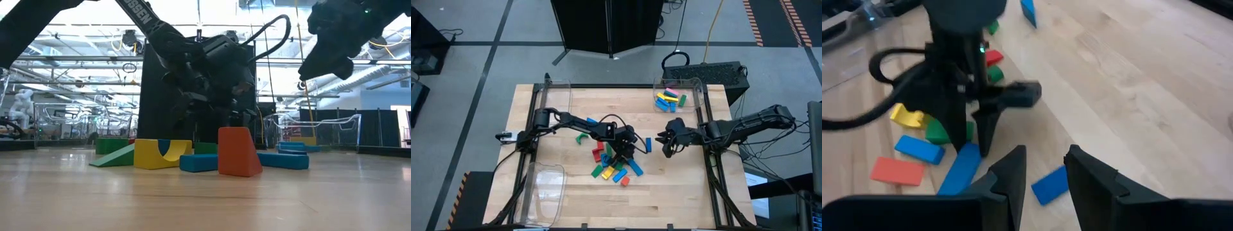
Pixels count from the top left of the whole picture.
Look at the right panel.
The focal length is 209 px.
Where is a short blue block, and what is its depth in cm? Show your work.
Pixel: (1051, 186)
Endpoints: (1046, 176), (1058, 196)
Apparent size = sqrt((1058 - 1046)^2 + (196 - 176)^2) = 23 px
Physical size: about 2.5 cm
Distance = focal length * physical size / apparent size = 209 * 2.5 / 23 = 22.7 cm
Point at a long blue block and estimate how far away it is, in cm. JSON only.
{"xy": [959, 173], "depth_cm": 26.4}
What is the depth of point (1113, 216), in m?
0.060
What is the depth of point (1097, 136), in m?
0.263
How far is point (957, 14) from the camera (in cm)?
14.4
